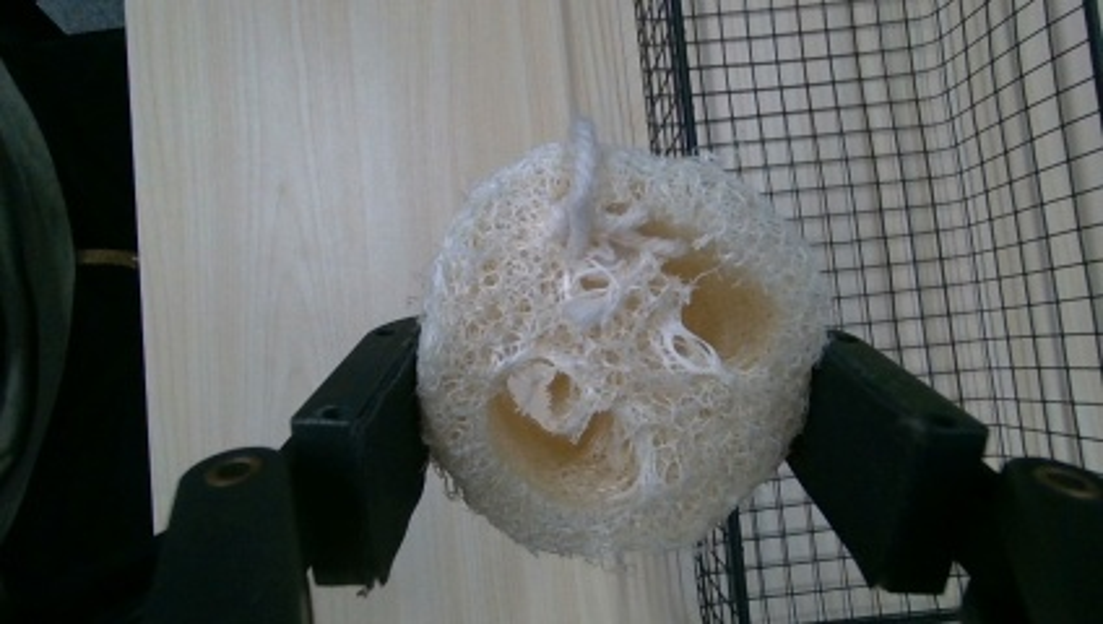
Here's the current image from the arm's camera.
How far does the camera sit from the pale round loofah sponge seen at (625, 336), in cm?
6.8 cm.
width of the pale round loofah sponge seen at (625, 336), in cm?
5.1 cm.
